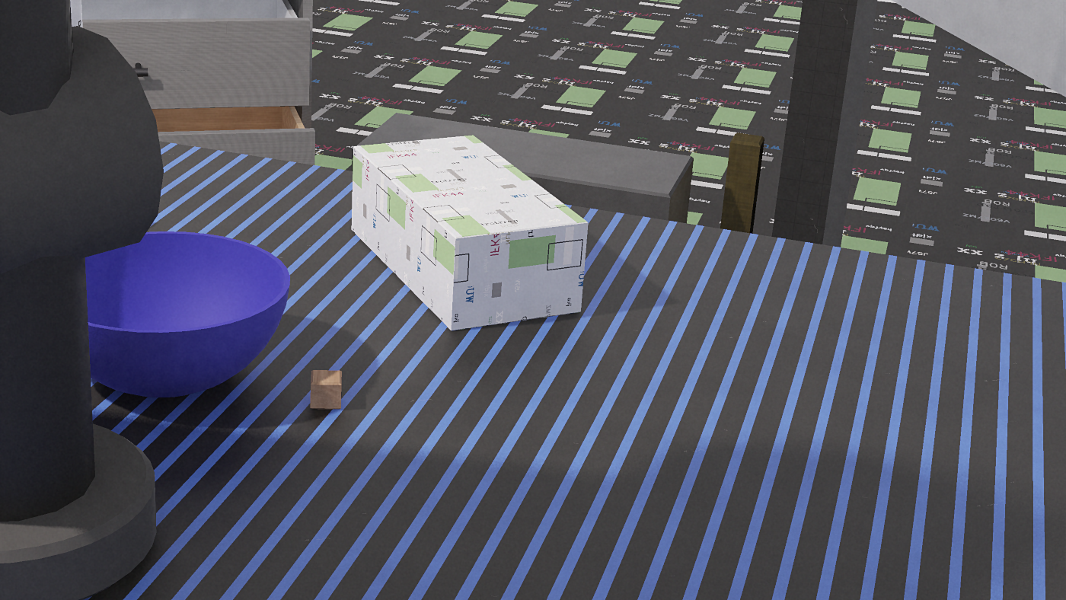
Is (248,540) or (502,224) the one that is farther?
(502,224)

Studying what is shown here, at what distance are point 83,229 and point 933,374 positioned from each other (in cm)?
55.5

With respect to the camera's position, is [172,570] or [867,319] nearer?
[172,570]

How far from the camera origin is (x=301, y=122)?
2323 millimetres

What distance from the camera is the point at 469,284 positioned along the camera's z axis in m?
1.06

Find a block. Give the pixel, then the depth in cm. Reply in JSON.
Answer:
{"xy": [326, 389], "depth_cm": 95.4}

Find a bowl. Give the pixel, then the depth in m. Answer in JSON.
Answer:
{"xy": [180, 298], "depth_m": 1.030}

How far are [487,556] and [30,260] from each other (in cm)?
26.3

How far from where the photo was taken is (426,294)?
109.5 centimetres

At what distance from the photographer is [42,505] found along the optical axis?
773 mm

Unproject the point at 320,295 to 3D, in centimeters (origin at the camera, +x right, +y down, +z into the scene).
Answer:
(-13.8, -0.3, 110.4)

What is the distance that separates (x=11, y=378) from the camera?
0.74 m

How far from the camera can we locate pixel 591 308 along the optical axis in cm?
111.2

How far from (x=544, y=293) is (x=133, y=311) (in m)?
0.26

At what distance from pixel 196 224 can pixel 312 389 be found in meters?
0.29

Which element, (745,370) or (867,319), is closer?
(745,370)

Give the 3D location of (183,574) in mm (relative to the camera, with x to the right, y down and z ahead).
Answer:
(-165, 130, 800)

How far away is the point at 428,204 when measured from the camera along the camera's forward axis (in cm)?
108.9

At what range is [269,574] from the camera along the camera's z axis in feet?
2.64
